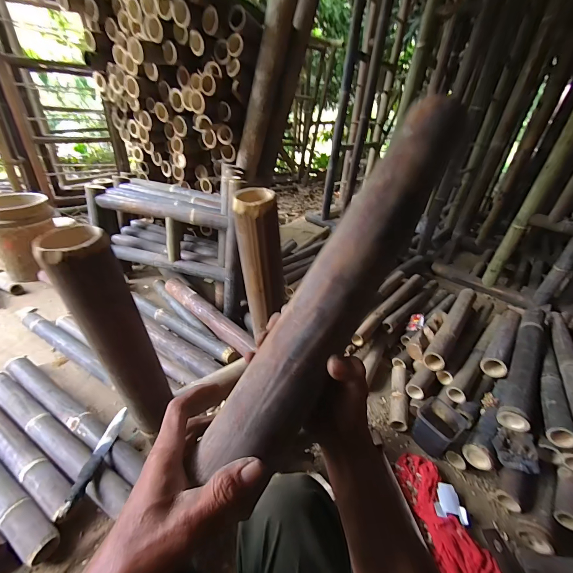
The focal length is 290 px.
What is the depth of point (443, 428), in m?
0.828
